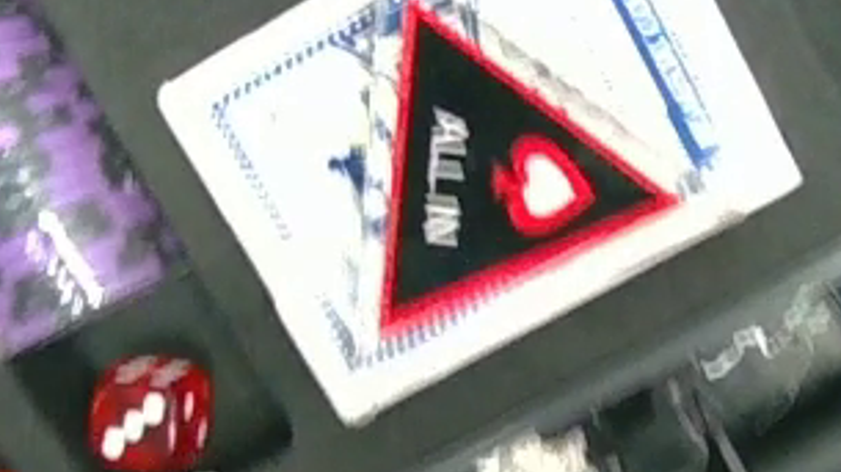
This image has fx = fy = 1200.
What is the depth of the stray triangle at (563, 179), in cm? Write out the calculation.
Actual size ≈ 4.4 cm
Edges: (393, 167), (660, 187)
Apparent size = √((660 − 393)² + (187 − 167)²) = 268 px
Distance = focal length × actual size / apparent size = 1200 × 4.4 / 268 = 19.7 cm
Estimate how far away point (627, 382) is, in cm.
21.6
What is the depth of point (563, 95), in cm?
20.0
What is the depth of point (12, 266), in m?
0.199
